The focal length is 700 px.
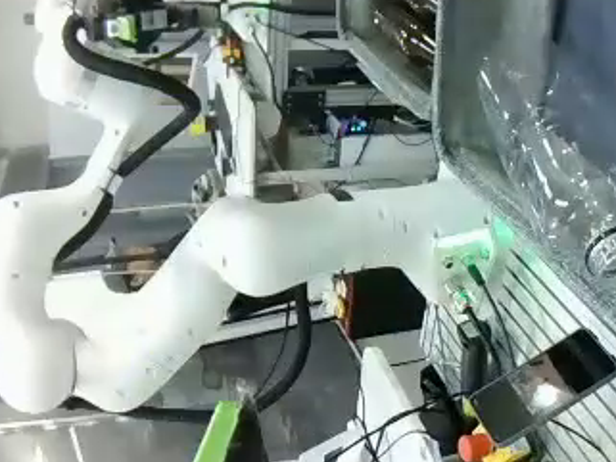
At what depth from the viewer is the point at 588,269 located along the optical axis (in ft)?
1.426

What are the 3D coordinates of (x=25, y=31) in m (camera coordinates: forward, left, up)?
(4.322, 1.938, 1.312)

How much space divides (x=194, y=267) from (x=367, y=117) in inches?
67.50

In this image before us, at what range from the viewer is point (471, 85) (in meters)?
0.570

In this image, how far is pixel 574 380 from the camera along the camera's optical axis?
25.43 inches

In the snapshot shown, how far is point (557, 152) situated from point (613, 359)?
249mm

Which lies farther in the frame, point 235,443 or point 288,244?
point 288,244

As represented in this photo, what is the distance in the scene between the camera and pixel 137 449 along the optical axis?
3.239m

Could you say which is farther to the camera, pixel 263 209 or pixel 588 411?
pixel 263 209

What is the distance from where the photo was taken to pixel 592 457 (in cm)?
76.8

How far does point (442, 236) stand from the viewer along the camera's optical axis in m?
0.949

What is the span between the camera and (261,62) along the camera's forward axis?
92.35 inches

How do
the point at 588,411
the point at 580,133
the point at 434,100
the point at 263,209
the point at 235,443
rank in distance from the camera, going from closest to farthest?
the point at 235,443 → the point at 580,133 → the point at 434,100 → the point at 588,411 → the point at 263,209

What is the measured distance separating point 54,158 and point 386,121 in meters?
3.084

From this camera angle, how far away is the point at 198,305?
2.947ft

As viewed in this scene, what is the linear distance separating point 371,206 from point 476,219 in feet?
0.517

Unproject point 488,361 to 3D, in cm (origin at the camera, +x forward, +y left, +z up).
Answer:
(98.7, -26.2, -19.3)

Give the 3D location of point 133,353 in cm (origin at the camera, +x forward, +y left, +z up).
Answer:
(91.0, 23.8, -16.2)

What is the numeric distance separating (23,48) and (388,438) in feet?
13.699

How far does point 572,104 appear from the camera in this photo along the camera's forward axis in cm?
52.3

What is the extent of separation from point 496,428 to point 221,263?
0.396 meters

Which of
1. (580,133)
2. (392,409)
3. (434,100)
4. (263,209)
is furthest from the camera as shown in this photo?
(392,409)
